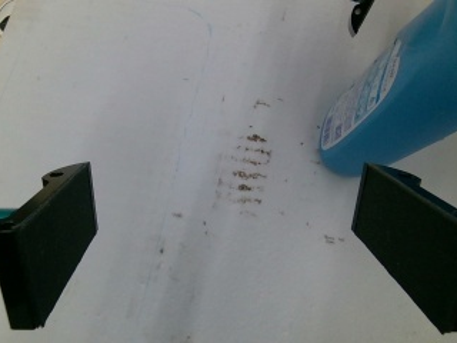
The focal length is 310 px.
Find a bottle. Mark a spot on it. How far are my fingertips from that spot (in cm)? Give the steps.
Where the fingertips would meet: pixel (223, 192), depth: about 11.4 cm
Bottle: pixel (410, 86), depth: about 14.9 cm
Ahead = object depth - fingertip depth = 14.9 - 11.4 = 3.5 cm
Right of the fingertips: about 9.4 cm
Down from the fingertips: about -4.9 cm
Straight-line distance = sqrt(ahead^2 + right^2 + down^2) = sqrt(3.5^2 + 9.4^2 + (-4.9)^2) = 11.2 cm
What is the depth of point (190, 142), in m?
0.272
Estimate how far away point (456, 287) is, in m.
0.064
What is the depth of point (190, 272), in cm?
24.9
